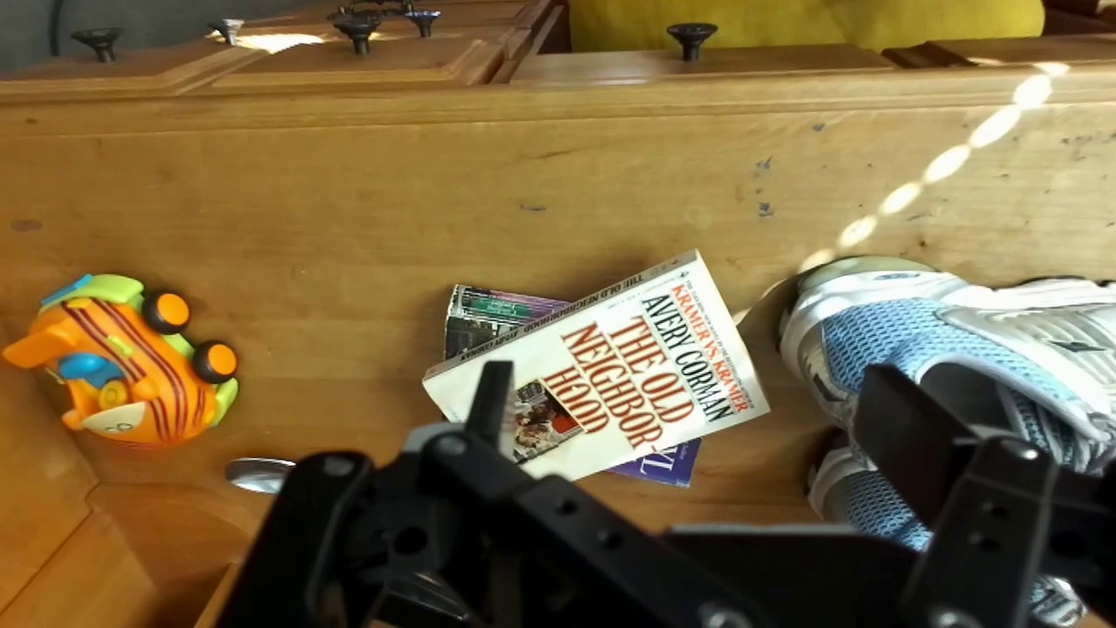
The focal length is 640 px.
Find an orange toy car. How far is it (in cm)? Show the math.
Position in the image: (153, 386)
Edges: (65, 424), (187, 307)
Apparent size = sqrt((187 - 65)^2 + (424 - 307)^2) = 169 px
Real size: about 10.2 cm
Distance from the camera = focal length * real size / apparent size = 640 * 10.2 / 169 = 38.6 cm
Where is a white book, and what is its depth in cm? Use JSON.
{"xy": [637, 380], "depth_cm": 36.7}
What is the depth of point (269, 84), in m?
0.381
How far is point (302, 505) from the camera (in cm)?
9.8
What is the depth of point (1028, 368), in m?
0.297
